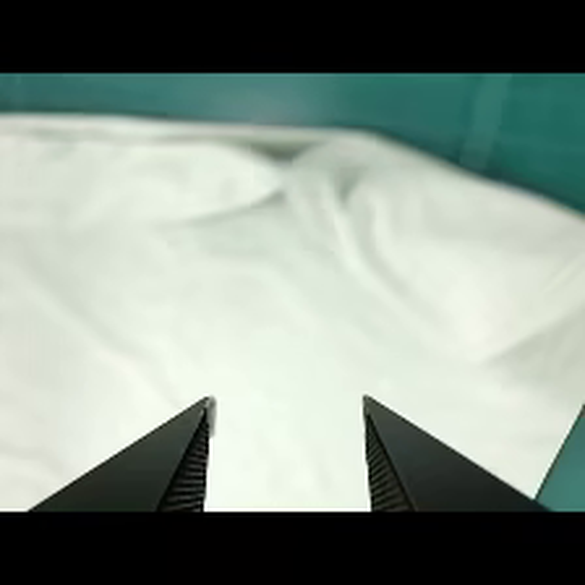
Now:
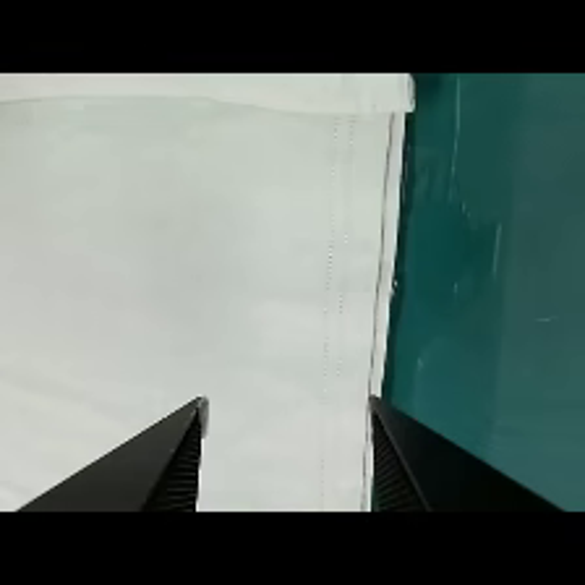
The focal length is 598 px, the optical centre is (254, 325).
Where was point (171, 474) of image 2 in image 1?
on the gripper
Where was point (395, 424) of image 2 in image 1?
on the gripper
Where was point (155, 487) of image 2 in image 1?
on the gripper
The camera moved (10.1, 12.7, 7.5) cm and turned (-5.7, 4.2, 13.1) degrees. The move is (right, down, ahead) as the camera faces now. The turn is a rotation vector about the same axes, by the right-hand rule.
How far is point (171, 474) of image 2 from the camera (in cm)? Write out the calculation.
In image 1: it moves with the camera, so can't triangulate
Depth ≈ 13.2 cm
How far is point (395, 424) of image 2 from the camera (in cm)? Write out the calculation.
In image 1: it moves with the camera, so can't triangulate
Depth ≈ 14.5 cm
